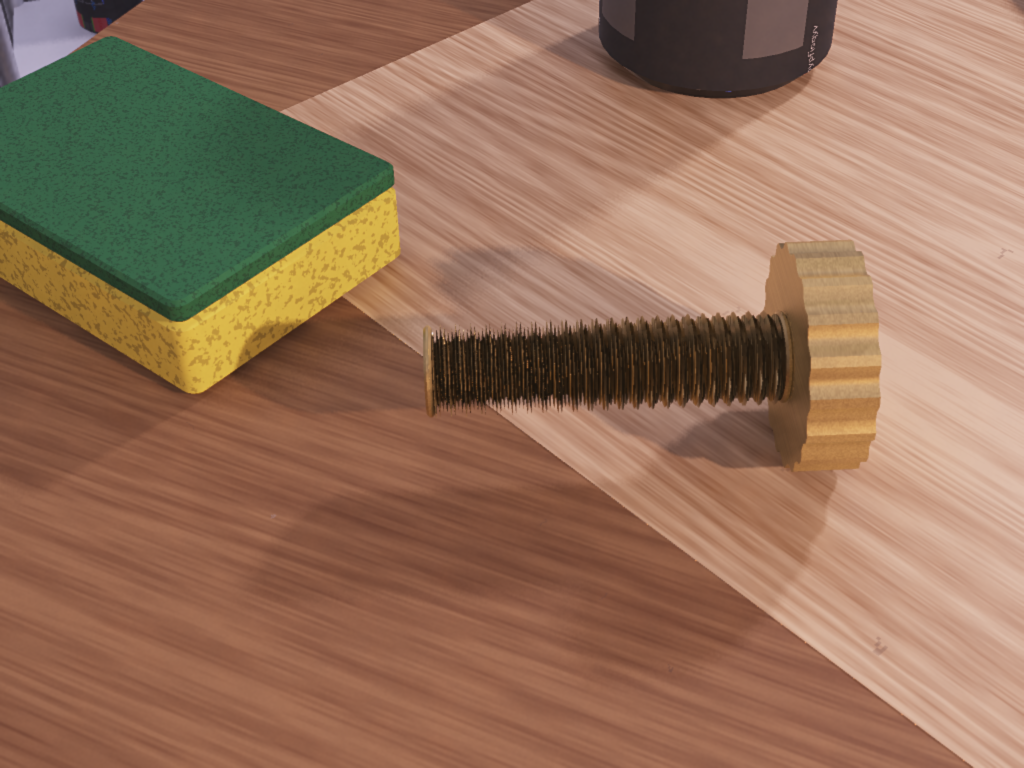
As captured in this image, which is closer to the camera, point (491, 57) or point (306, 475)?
point (306, 475)

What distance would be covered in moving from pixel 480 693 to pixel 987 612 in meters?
0.100

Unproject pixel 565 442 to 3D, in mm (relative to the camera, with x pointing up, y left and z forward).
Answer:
(-13, -12, 321)

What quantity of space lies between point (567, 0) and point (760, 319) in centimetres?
21.0

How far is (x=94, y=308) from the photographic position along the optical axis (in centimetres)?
34.0

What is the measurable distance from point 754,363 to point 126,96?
7.31 inches

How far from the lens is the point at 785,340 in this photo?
296 millimetres

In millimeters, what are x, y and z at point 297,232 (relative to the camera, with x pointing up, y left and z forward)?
(35, 49, 335)

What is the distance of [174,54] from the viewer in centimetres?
45.5

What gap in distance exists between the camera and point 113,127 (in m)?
0.369

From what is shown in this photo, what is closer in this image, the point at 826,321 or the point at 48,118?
the point at 826,321

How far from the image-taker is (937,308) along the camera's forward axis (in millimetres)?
353

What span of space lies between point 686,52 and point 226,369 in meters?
0.167

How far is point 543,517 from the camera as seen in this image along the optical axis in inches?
11.97

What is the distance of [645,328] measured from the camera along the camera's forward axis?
0.297 meters

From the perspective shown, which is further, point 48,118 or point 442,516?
point 48,118

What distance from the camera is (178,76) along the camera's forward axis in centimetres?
38.8
